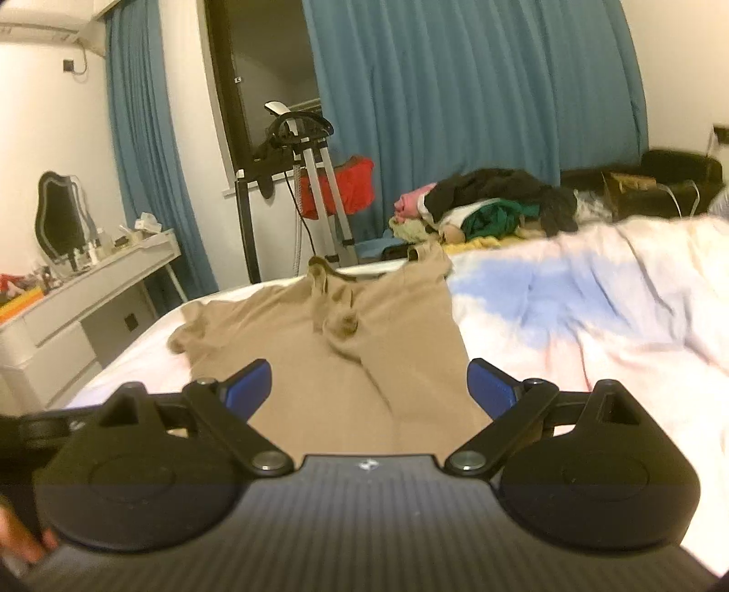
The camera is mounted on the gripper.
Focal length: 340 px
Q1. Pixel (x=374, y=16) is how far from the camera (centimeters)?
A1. 125.4

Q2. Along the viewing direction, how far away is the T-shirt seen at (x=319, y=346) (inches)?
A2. 17.6

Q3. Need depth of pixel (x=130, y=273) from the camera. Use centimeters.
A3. 131.8

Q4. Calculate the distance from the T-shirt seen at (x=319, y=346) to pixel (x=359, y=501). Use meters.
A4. 0.407

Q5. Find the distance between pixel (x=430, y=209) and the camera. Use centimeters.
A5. 123.8

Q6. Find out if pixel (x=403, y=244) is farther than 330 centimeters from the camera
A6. Nope

